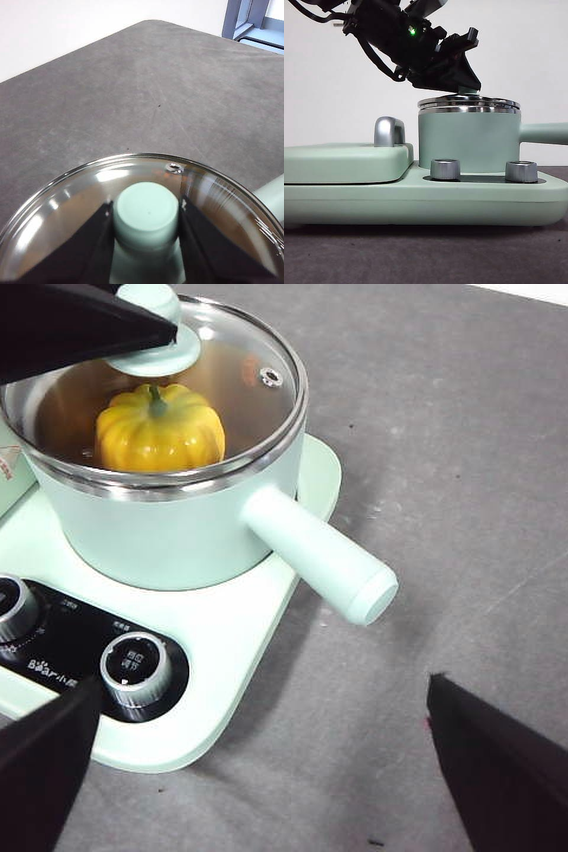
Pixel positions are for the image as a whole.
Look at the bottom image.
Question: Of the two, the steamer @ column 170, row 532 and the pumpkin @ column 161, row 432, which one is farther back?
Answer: pumpkin

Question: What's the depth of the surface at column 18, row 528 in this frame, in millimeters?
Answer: 330

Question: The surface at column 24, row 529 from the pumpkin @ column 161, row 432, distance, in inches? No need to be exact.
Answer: 4

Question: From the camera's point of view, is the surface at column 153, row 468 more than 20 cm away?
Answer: yes

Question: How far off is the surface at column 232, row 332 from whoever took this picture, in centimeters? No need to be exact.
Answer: 31

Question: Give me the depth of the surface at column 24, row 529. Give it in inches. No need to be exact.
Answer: 13

